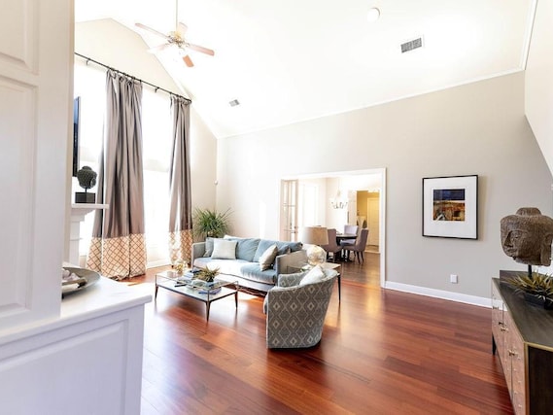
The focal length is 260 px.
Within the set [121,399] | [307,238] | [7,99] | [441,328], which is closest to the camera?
[7,99]

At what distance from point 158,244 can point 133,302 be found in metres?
5.59

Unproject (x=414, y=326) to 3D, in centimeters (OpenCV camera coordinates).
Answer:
(167, 143, 309)

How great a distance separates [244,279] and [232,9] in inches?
168

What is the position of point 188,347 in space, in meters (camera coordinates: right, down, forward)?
(-0.87, 1.40, 2.69)

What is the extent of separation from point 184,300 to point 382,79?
186 inches

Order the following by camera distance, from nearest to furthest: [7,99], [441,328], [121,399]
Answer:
[7,99] → [121,399] → [441,328]

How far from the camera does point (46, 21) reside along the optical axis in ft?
3.01

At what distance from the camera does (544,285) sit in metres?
1.70

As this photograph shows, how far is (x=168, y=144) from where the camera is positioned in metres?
6.40

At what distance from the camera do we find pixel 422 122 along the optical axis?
427cm

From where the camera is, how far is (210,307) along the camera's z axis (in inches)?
147

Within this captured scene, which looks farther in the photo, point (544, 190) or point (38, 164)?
point (544, 190)

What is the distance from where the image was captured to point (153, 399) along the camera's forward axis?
6.49ft

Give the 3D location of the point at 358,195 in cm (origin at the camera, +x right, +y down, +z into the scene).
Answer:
(320, -45, 1011)

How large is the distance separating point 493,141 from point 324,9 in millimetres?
3043

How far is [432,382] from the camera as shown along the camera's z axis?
2081 mm

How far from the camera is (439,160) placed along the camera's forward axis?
4102 millimetres

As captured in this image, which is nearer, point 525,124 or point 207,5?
point 525,124

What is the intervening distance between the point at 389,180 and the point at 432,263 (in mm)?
1561

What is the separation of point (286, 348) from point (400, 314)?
1.77 m

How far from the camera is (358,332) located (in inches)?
116
